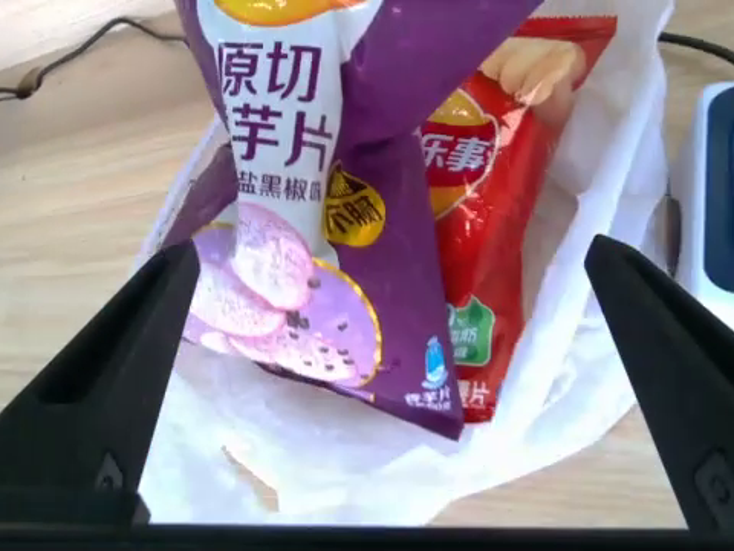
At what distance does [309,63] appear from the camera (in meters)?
0.129

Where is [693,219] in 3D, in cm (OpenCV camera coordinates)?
(13.8, -2.4, 21.3)

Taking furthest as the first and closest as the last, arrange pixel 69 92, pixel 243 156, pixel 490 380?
pixel 69 92 → pixel 490 380 → pixel 243 156

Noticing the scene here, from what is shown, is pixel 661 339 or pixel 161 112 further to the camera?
pixel 161 112

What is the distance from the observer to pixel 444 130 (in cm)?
21.2

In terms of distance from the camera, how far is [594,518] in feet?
0.775

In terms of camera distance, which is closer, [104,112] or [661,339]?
[661,339]

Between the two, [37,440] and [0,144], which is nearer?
[37,440]

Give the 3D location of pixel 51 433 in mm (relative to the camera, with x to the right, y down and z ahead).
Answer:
(-44, 22, 69)

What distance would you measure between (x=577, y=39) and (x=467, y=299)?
13.5cm

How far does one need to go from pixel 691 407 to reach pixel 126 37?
2.058ft

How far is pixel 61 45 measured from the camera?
561 mm

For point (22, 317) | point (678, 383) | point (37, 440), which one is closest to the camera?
point (37, 440)

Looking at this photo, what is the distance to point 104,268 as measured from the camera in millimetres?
421

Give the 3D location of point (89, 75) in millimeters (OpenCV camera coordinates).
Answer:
(-315, -227, 562)

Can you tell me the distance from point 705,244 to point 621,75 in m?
0.084

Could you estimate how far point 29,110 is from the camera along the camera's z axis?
58.0 centimetres

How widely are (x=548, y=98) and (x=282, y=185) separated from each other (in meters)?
0.147

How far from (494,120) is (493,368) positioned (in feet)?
0.343

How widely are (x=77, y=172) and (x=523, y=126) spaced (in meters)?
0.454

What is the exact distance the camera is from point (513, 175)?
211 mm

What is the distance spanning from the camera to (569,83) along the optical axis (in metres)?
0.231

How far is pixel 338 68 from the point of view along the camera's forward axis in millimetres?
133
